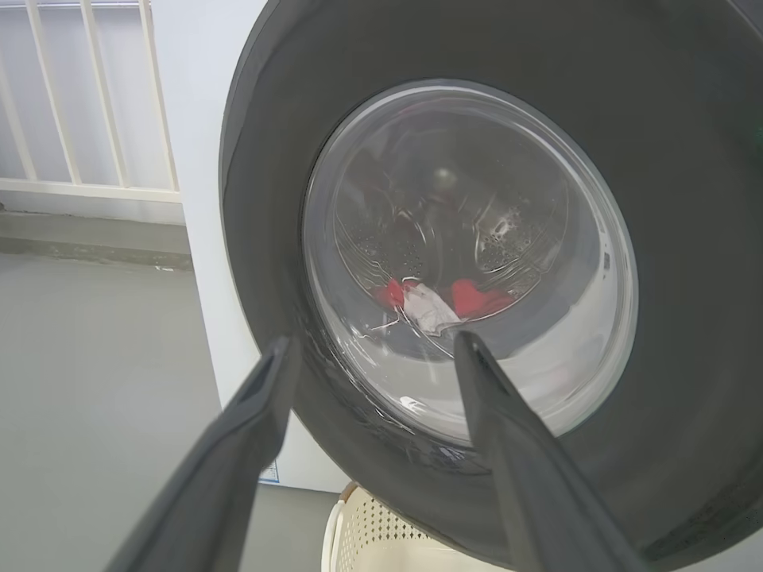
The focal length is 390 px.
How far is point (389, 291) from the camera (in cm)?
51.2
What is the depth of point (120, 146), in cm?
109.4
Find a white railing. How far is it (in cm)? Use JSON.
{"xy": [76, 187], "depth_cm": 114.4}
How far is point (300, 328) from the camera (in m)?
0.43
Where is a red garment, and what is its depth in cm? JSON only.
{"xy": [475, 304], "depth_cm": 50.1}
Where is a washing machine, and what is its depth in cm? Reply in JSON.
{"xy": [567, 177], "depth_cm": 37.1}
